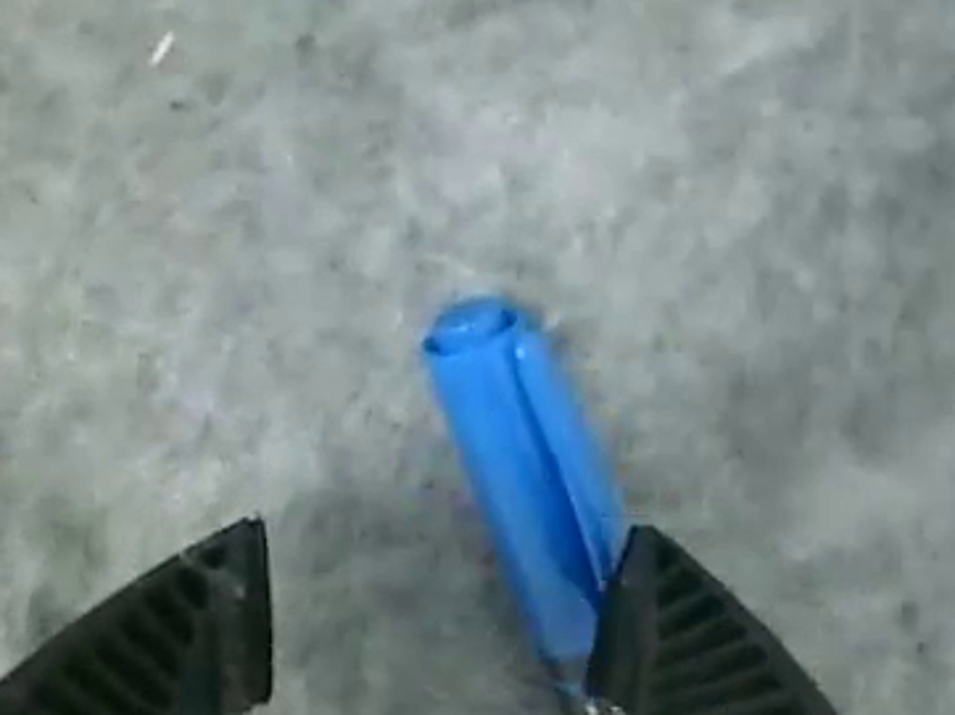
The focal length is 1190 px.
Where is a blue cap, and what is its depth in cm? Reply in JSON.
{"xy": [544, 486], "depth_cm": 13.0}
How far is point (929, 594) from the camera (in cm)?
14.7
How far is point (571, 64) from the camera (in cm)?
12.3
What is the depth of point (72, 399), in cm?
12.8
